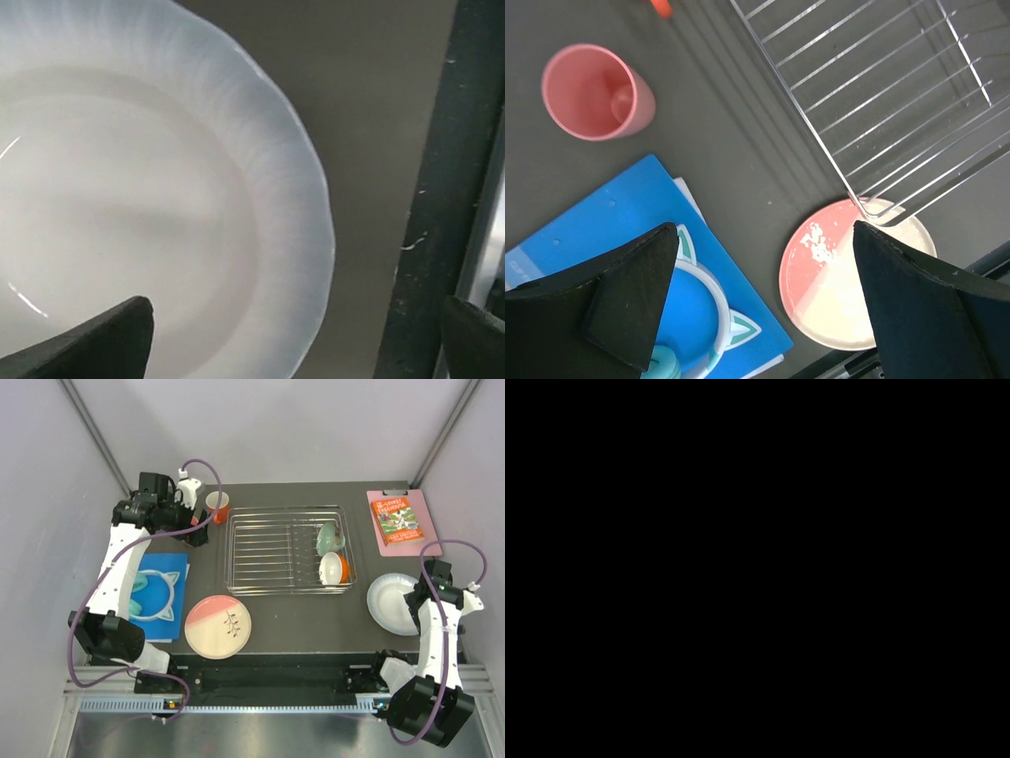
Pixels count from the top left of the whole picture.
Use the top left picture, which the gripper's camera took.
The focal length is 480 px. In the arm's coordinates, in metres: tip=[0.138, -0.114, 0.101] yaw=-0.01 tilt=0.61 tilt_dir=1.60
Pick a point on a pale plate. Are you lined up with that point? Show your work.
Pale plate: pixel (101, 223)
Where the gripper would land if lowered vertically: (301, 253)
Gap right in the picture ≈ -0.094 m
Gap up in the picture ≈ 0.007 m
Picture right, in the arm's axes = (cos(yaw), sin(yaw)) = (cos(-0.01), sin(-0.01)) = (1.000, -0.010)
Picture up, in the arm's axes = (-sin(yaw), cos(yaw)) = (0.010, 1.000)
Move = gap right · picture right + gap up · picture up = -0.094 · (1.000, -0.010) + 0.007 · (0.010, 1.000) = (-0.094, 0.008) m
Target = tip + move = (0.138, -0.114) + (-0.094, 0.008) = (0.044, -0.106) m
Length of the move = √((-0.094)² + 0.008²) = 0.094 m
Lined up (within 0.02 m)? 0.094 ≥ 0.02, so no
